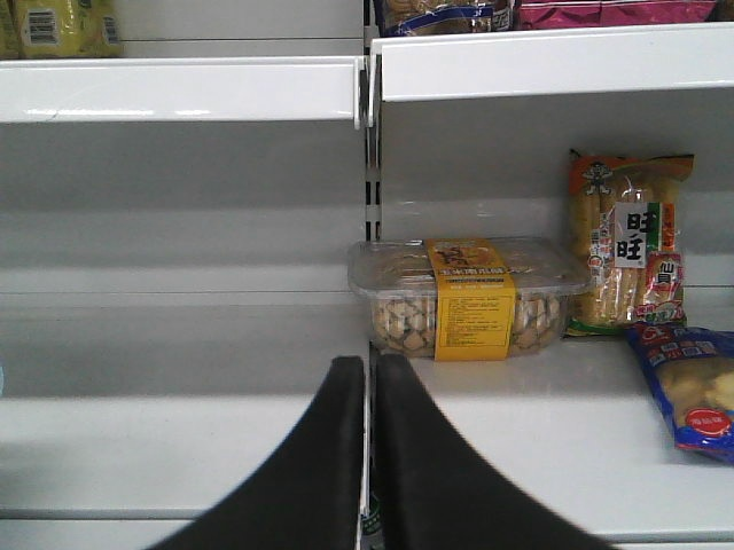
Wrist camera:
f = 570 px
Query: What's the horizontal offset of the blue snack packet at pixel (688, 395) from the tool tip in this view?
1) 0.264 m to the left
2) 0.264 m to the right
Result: 2
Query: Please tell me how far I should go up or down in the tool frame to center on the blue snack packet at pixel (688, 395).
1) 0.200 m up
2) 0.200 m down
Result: 2
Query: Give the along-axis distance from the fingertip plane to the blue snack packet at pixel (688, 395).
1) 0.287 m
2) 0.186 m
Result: 1
